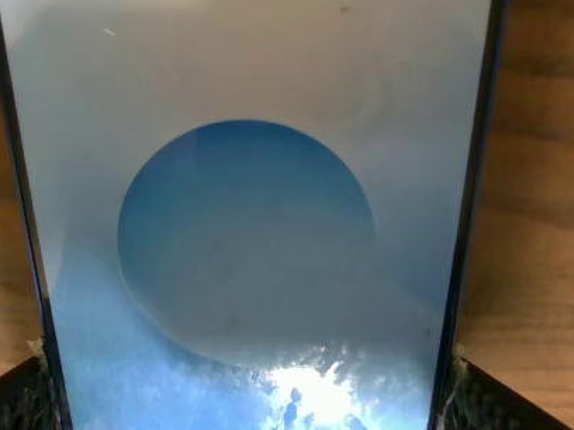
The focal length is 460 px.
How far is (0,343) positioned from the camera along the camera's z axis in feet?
0.290

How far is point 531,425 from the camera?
0.233 feet

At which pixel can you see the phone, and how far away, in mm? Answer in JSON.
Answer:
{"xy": [244, 222], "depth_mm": 71}

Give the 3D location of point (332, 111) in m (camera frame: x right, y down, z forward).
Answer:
(0.006, -0.015, 0.067)

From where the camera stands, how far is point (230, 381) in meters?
0.080

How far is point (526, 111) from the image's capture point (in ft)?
0.270

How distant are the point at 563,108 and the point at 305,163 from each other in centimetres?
4.8

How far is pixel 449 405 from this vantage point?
9.3cm

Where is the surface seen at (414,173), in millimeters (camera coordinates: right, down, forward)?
(19, -6, 72)

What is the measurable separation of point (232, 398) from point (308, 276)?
2.8 centimetres

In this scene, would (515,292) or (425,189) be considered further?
(515,292)

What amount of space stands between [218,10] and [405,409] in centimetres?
7.6

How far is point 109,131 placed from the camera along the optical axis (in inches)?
2.58

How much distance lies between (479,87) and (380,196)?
0.069 feet

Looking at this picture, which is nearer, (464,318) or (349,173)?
(349,173)

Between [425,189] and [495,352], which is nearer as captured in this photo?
[425,189]

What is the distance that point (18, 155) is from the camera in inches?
2.64

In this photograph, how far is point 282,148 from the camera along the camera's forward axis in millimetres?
68
